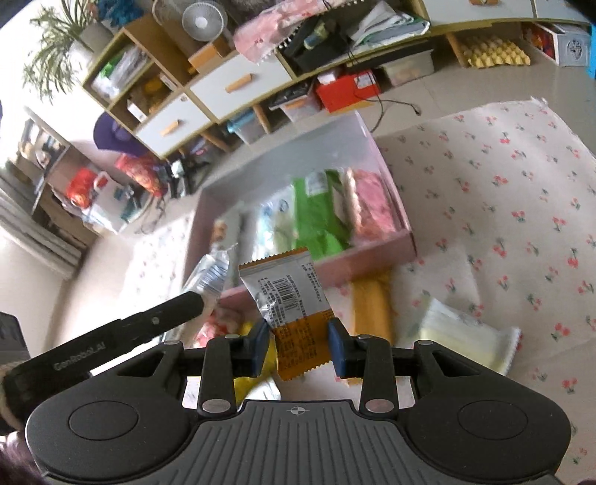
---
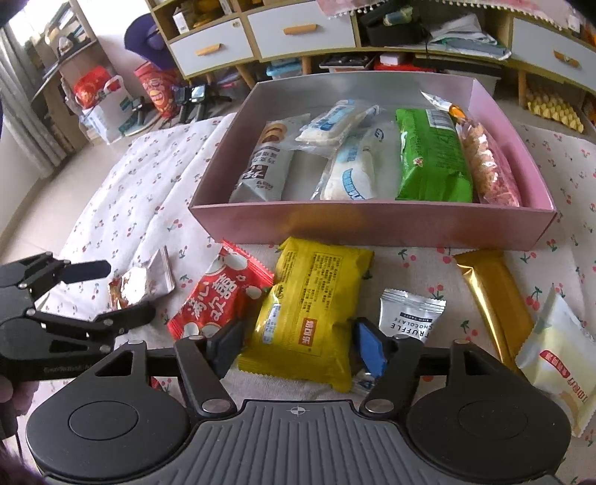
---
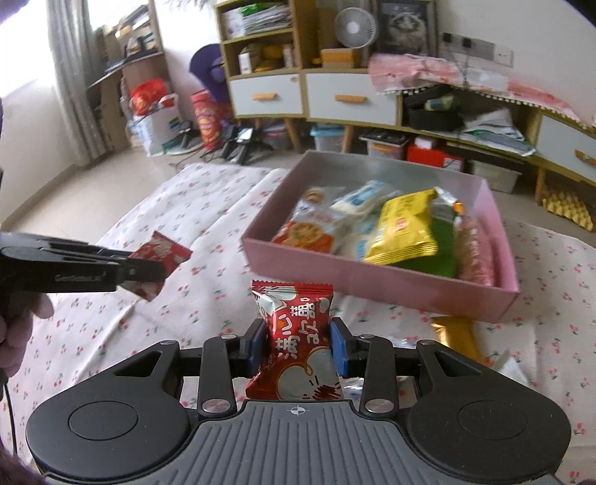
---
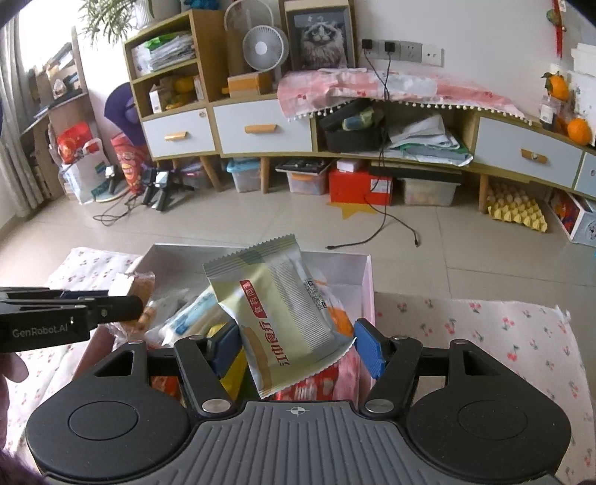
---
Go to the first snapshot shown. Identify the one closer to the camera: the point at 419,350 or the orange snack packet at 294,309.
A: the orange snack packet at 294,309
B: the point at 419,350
B: the point at 419,350
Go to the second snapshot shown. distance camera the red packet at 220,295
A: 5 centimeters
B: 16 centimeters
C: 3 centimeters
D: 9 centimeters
B: 16 centimeters
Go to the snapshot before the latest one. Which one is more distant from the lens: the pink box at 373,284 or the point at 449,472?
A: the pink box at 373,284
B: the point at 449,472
A: the pink box at 373,284
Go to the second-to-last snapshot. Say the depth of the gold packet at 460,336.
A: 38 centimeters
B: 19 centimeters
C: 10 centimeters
B: 19 centimeters
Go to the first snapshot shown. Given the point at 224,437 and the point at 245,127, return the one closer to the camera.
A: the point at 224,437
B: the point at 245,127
A: the point at 224,437
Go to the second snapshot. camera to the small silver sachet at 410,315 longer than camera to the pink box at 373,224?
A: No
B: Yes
A: No
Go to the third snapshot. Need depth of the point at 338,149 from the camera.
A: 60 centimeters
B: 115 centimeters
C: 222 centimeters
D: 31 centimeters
B: 115 centimeters
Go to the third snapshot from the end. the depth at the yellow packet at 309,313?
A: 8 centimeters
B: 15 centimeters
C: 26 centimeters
B: 15 centimeters
